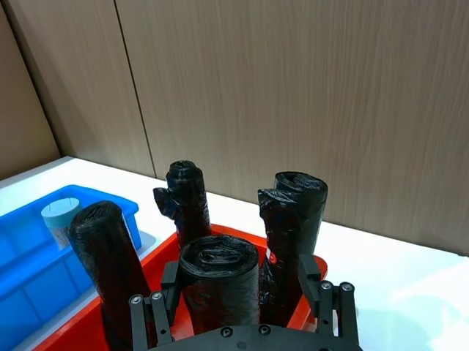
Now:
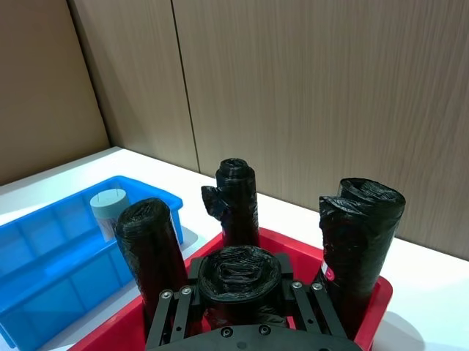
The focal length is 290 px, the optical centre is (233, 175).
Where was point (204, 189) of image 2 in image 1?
[155, 190]
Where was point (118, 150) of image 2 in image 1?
[69, 159]
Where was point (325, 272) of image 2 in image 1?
[268, 257]
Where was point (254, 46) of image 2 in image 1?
[200, 54]
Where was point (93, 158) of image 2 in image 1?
[42, 169]
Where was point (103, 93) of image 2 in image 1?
[50, 102]
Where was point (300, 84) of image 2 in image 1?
[244, 89]
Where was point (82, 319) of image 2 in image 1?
[38, 330]
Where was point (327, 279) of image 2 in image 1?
[270, 263]
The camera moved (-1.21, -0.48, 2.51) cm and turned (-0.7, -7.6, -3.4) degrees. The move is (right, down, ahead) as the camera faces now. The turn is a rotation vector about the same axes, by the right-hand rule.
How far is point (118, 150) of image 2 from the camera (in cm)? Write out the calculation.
Match in image 1: (69, 159)
Lens distortion: small
With the camera's turn undone = (69, 159) rotated by (0.7, 7.6, 3.4) degrees = (118, 149)
Disparity in y = 149 - 150 = -1 px, too small to triangulate
Estimated depth: about 86.2 cm
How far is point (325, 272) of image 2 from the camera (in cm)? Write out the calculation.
Match in image 1: (268, 257)
Lens distortion: small
With the camera's turn undone = (268, 257) rotated by (0.7, 7.6, 3.4) degrees = (303, 258)
Disparity in x = 303 - 325 = -22 px
Pixels from centre = 303 - 233 = 70 px
Depth = (focal length * move right - pixels from centre * move ahead) / disparity = (290 * (-1.21) - 70 * 2.51) / (-22) = (-350.9 - 175.7) / (-22) = -526.6 / (-22) = 23.9 cm
